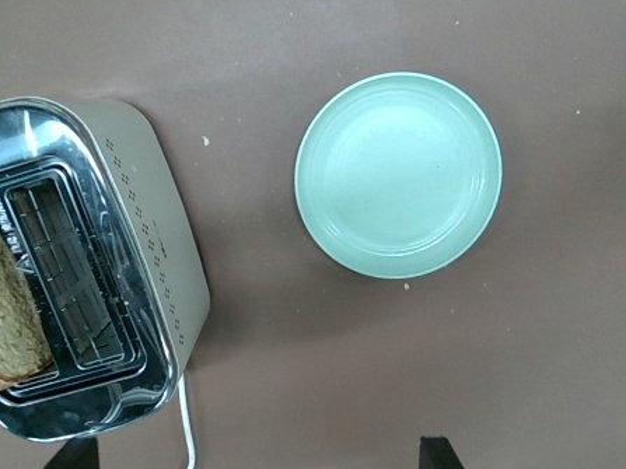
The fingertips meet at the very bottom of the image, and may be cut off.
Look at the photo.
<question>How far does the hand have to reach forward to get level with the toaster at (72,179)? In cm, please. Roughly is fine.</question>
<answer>21 cm</answer>
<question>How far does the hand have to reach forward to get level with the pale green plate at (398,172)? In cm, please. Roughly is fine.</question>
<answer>38 cm</answer>
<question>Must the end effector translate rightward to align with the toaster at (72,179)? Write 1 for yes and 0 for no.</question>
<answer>0</answer>
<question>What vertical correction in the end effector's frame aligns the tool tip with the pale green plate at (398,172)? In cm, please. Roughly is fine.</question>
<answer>up: 10 cm</answer>
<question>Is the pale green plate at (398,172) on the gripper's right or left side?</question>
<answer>right</answer>
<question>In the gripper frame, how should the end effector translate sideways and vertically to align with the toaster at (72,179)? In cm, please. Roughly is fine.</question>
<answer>left: 14 cm, then up: 9 cm</answer>
